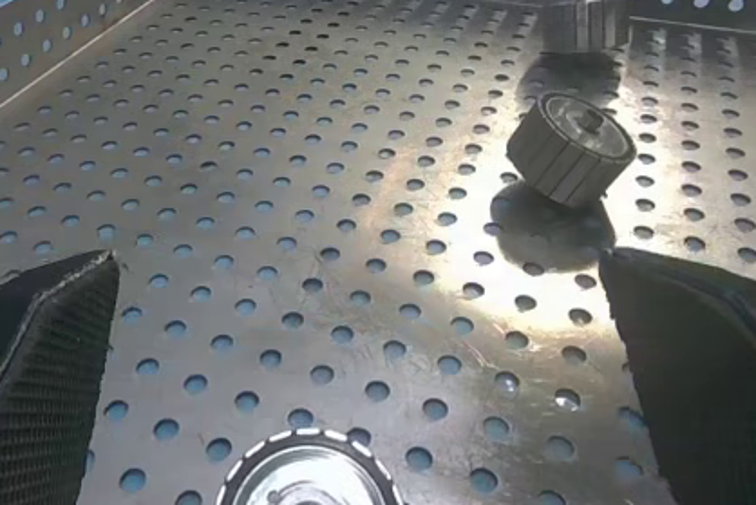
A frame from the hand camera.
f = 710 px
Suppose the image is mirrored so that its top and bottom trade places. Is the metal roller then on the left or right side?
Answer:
Right.
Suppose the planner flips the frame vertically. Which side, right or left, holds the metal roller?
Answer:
Right.
